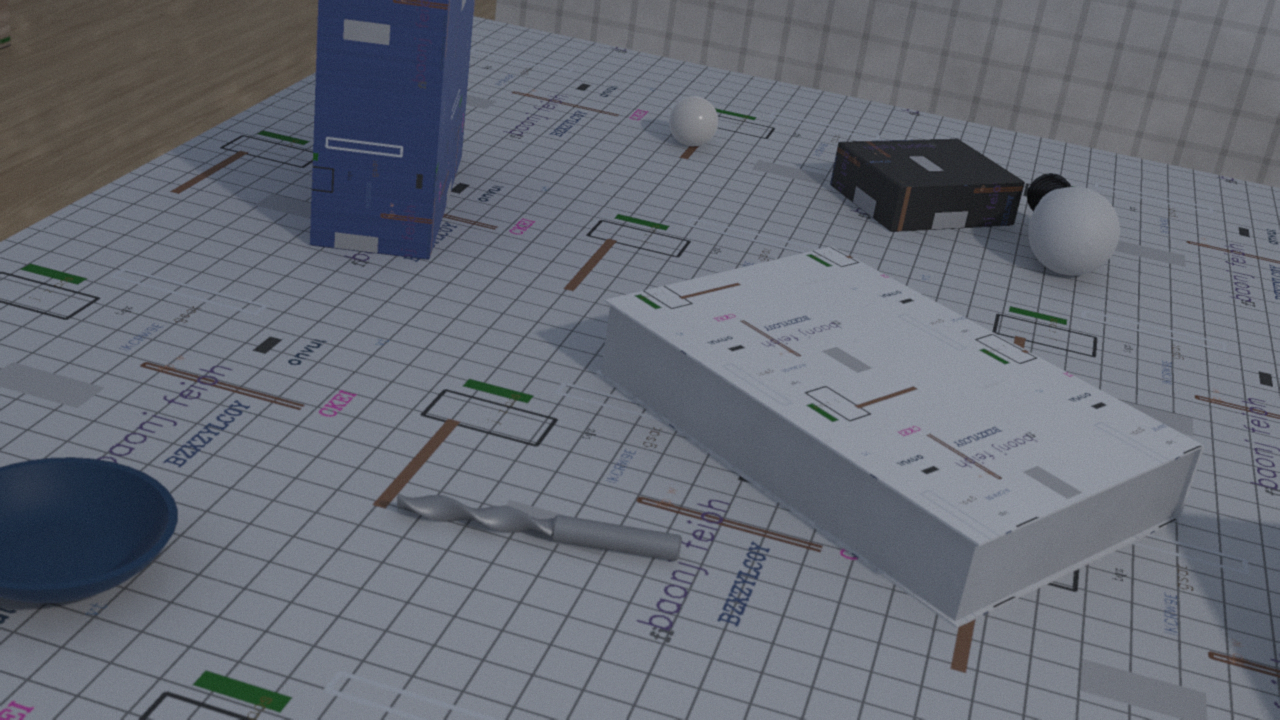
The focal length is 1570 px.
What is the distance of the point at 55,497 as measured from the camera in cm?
53.2

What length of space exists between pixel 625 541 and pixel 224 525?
140 millimetres

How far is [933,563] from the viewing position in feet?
1.809

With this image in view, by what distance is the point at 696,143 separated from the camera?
947 millimetres

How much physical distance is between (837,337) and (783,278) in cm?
5.8

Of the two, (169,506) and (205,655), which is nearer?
(205,655)

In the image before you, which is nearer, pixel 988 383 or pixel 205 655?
pixel 205 655

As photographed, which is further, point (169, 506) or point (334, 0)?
point (334, 0)

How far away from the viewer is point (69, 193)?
9.710ft

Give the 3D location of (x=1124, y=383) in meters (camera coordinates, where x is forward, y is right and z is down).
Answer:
(0.740, 0.229, 0.011)

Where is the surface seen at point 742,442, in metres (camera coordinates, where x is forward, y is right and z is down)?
(0.617, 0.040, 0.032)

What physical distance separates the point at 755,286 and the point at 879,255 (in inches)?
6.52

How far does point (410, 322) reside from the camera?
70.0cm

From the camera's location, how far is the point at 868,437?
1.926ft

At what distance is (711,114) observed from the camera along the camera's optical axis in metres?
0.942

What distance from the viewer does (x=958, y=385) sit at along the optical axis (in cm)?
63.5

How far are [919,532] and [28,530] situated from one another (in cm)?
30.4
